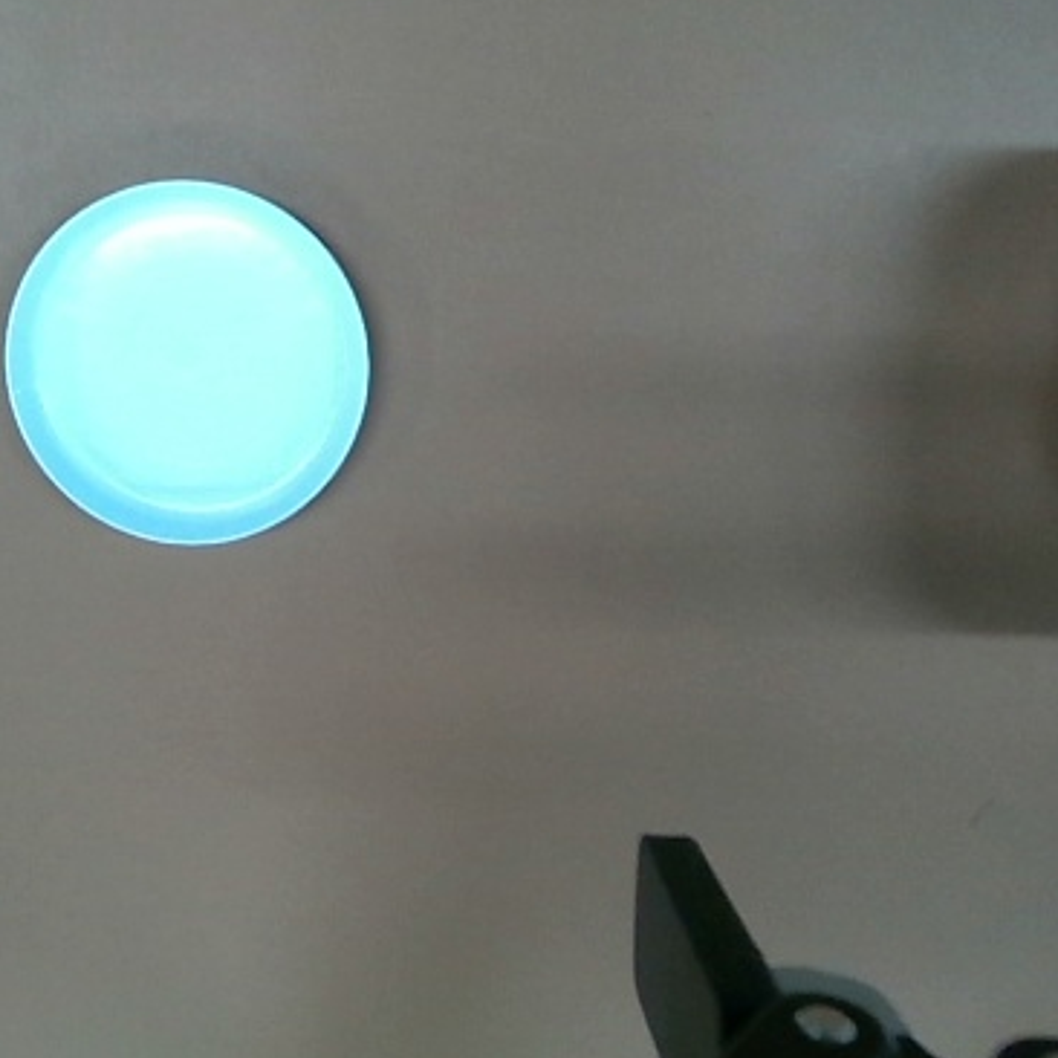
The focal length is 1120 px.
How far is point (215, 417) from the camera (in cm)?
59.0
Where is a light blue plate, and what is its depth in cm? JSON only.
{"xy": [183, 325], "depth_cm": 58.0}
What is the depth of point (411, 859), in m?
0.65
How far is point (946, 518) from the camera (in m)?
0.60
